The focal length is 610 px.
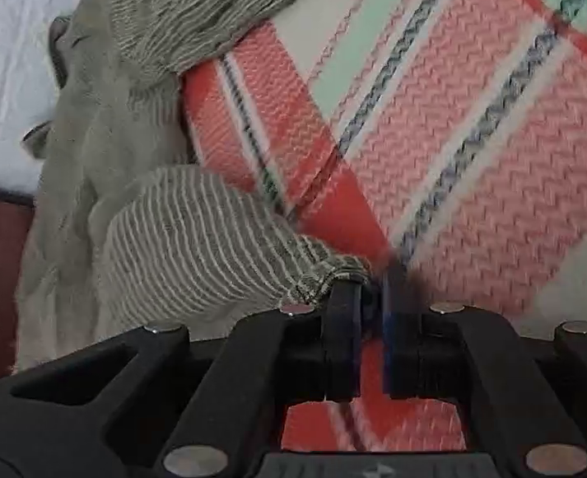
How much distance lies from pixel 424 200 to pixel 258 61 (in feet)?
0.42

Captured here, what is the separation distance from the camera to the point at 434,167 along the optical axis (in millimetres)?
150

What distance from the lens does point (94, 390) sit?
0.270 ft

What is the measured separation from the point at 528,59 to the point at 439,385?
75 millimetres

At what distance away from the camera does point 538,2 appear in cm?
12.2

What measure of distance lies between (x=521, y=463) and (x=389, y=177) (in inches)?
4.50

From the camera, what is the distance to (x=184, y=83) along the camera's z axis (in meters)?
0.33

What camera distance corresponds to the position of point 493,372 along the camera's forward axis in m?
0.08

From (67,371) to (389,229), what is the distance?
0.10 m

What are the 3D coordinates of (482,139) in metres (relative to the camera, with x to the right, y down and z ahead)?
(0.043, -0.023, 0.135)

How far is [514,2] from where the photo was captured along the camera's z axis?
128 mm

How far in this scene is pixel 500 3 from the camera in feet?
0.43

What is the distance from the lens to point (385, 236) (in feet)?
0.54

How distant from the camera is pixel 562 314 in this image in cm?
11.3

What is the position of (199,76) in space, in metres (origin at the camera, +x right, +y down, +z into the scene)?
(-0.051, -0.085, 0.315)

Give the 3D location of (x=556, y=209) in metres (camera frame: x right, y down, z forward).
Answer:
(0.053, -0.005, 0.116)
